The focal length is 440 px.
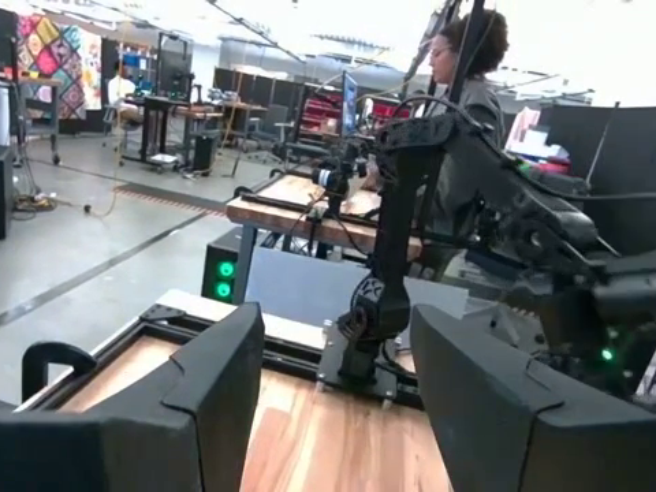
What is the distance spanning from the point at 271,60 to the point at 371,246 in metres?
4.377

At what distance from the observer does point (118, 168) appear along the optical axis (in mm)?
5420

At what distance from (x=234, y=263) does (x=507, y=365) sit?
7.120 ft

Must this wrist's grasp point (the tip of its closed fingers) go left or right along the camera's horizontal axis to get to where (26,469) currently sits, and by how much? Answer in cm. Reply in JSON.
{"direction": "left", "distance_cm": 2.8}

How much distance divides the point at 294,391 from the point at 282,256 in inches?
40.99

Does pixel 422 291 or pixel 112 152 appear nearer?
pixel 422 291

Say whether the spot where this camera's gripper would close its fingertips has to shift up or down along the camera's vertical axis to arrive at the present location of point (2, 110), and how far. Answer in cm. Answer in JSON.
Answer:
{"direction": "up", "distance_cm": 118.3}

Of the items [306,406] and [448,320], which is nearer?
[448,320]

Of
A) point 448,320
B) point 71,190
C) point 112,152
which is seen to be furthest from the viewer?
point 112,152

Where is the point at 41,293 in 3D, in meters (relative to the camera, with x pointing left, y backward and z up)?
(1.627, -2.403, -0.268)

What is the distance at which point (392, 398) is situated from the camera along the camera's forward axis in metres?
0.685

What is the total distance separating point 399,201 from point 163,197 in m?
4.529

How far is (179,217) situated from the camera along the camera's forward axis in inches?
163.01

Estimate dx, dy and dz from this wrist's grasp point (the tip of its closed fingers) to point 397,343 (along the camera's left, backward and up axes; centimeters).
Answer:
(-11.9, -69.4, -15.6)

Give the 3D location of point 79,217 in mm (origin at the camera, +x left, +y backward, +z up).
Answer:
(2134, -3668, 241)

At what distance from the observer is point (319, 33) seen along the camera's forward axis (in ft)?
16.864

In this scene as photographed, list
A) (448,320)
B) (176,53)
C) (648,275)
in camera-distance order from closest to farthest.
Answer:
(448,320), (648,275), (176,53)

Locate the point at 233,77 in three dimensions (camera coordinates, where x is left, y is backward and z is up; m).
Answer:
(1.183, -5.432, 2.094)

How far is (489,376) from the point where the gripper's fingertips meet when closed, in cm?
4.5

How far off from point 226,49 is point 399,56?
2.099 meters

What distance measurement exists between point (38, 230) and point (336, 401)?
3.426 metres

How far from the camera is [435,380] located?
0.090 metres

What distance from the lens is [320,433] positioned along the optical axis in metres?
0.597

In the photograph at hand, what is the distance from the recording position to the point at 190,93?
5.450m

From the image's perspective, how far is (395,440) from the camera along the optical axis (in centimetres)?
61.8

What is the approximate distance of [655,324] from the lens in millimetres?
379

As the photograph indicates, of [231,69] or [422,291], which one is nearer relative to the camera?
[422,291]
